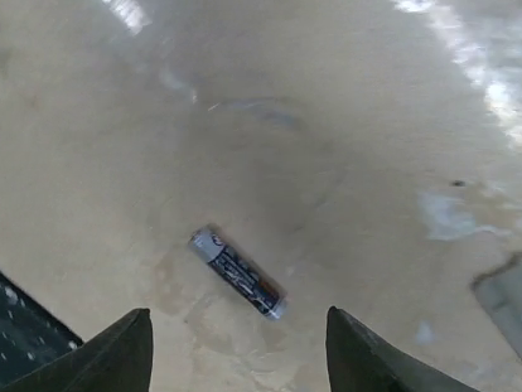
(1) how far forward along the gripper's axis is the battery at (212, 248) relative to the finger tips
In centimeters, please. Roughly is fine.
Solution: 4cm
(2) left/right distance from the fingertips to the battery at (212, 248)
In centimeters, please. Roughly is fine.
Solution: Left by 1cm
